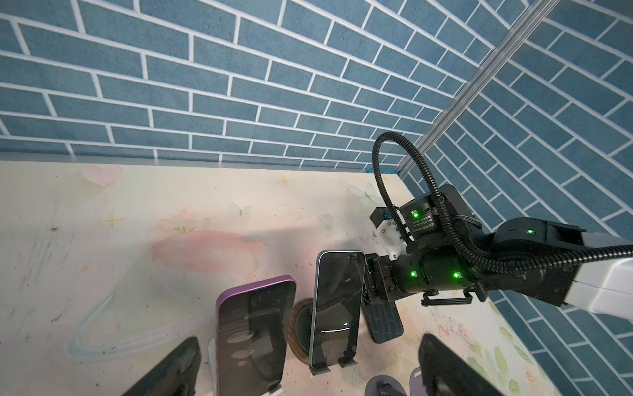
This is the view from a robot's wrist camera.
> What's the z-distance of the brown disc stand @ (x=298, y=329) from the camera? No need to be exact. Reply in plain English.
The brown disc stand @ (x=298, y=329) appears at a camera distance of 13 inches.
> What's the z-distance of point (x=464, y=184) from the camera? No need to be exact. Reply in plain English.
Point (x=464, y=184) appears at a camera distance of 26 inches.
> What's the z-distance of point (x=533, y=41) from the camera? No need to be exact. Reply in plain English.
Point (x=533, y=41) appears at a camera distance of 20 inches.
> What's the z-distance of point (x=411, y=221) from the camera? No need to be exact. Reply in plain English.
Point (x=411, y=221) appears at a camera distance of 10 inches.
